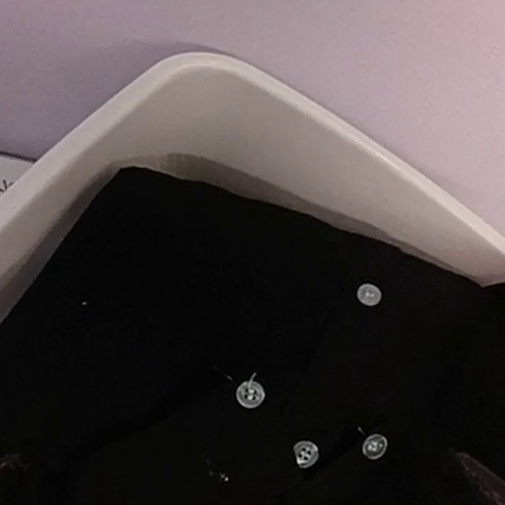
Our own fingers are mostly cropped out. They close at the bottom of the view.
**Question:** How far forward is the cloth @ (185, 290), measured from the fingertips along where the gripper points?
**Answer:** It's 11.5 centimeters.

**Question:** How far ahead, along the approach direction, is the pale cuff button @ (368, 293) from the gripper fingers?
**Answer:** About 12.3 centimeters along the axis.

**Question:** What side-to-side motion aligns the claw with the cloth @ (185, 290)?
**Answer:** Around 2.2 centimeters left.

**Question:** Quick one: lateral offset from the jaws to the pale cuff button @ (368, 293)?
**Answer:** For the pale cuff button @ (368, 293): 6.2 centimeters right.

